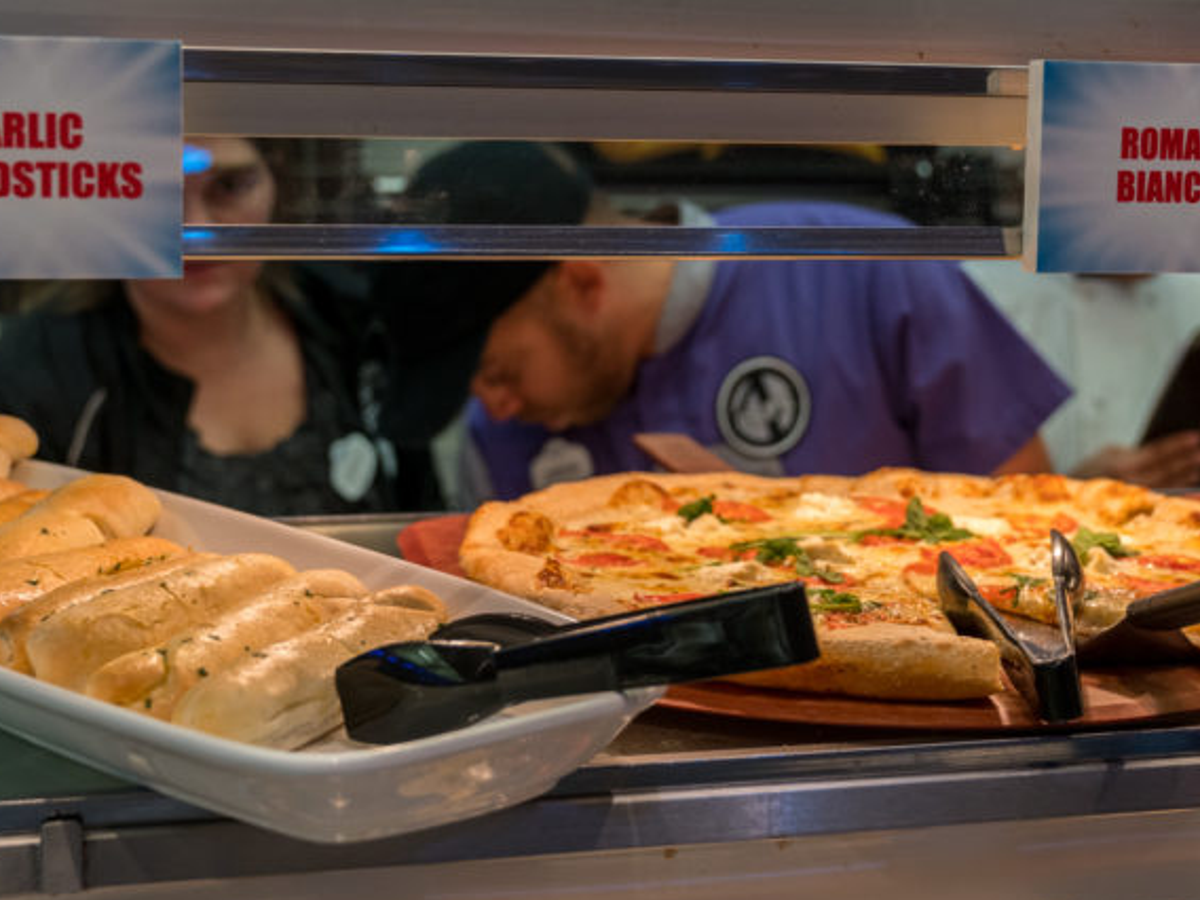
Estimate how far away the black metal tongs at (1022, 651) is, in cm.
104.3
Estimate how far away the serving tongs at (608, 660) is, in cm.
85.0
